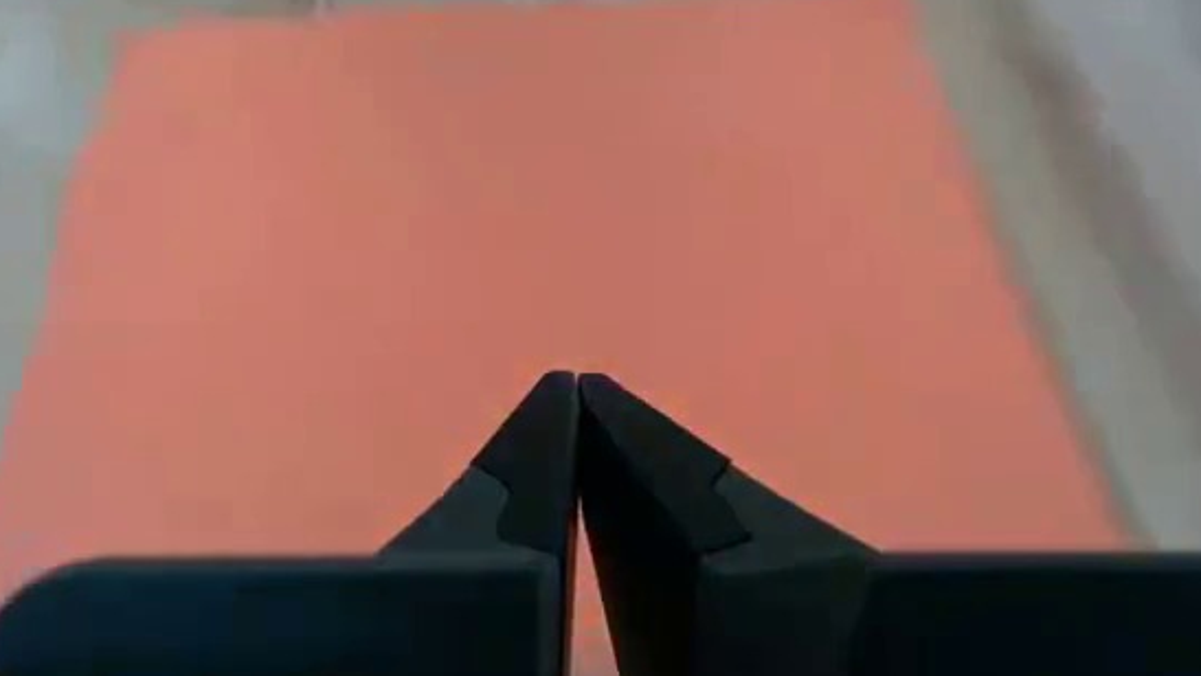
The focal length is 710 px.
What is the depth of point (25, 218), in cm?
23.4
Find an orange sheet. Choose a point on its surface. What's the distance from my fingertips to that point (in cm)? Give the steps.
Where the fingertips would meet: at (581, 417), depth: about 10.9 cm
Orange sheet: at (413, 207), depth: about 23.0 cm
Forward = object depth - fingertip depth = 23.0 - 10.9 = 12.1 cm
Right of the fingertips: about -4.2 cm
Down from the fingertips: about -4.7 cm
Straight-line distance = sqrt(forward^2 + right^2 + down^2) = sqrt(12.1^2 + (-4.2)^2 + (-4.7)^2) = 13.6 cm
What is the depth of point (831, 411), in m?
0.194
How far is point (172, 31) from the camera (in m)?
0.268
